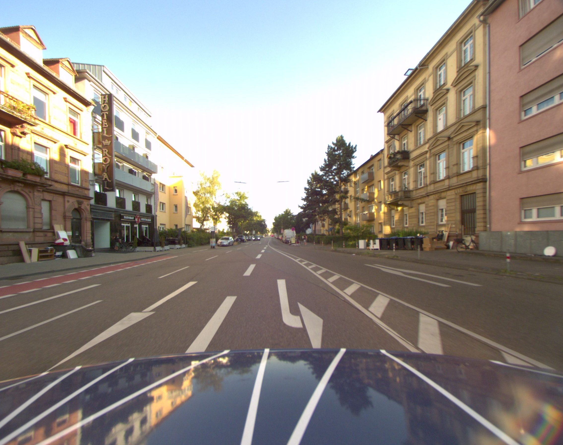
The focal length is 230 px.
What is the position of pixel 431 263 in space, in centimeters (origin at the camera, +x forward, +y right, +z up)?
(1206, 768, -215)

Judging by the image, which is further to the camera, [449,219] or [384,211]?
[384,211]

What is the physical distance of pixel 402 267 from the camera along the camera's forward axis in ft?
38.2

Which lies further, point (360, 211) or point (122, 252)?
point (360, 211)

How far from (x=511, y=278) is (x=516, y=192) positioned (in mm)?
8471

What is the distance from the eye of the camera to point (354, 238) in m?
27.0

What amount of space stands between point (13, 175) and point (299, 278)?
16.5 m

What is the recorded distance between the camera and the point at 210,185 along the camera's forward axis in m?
40.2

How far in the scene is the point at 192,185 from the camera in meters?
38.5

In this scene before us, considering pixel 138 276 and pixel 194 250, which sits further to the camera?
pixel 194 250

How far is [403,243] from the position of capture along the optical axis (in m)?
19.2

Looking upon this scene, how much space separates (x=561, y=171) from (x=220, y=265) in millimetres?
17549

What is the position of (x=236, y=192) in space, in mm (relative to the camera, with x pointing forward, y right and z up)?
(40938, -8343, 5297)

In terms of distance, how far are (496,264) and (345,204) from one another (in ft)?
103

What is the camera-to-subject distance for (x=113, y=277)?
30.7 feet

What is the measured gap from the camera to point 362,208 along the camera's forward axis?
36.4 metres

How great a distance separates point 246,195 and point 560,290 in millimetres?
38236

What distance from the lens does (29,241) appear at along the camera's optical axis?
12627mm

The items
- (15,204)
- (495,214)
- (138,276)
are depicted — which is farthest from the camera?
(495,214)

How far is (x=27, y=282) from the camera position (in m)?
8.54

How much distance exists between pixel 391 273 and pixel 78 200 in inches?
897

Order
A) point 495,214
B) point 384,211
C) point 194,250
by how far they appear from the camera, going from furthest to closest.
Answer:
point 384,211 → point 194,250 → point 495,214

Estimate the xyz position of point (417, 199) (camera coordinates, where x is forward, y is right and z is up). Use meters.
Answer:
(22.88, 13.02, 2.18)
